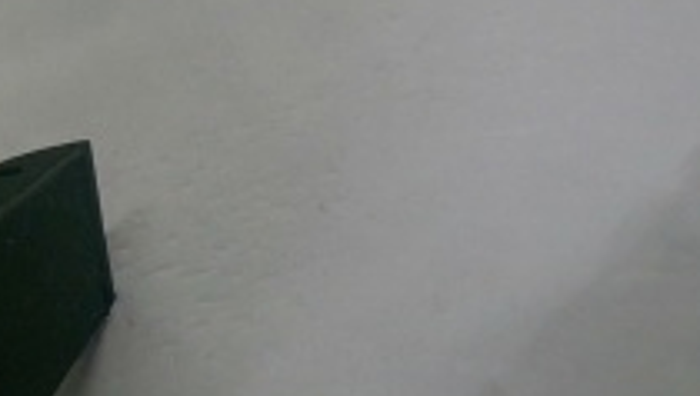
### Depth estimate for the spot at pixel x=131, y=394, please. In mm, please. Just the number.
89

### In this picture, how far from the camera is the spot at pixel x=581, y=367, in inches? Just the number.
3.5

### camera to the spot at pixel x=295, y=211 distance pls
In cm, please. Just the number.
10.0

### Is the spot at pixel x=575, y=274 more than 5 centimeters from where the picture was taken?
yes

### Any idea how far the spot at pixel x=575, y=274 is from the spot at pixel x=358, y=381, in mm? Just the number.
32

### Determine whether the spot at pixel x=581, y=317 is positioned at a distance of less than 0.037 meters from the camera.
no

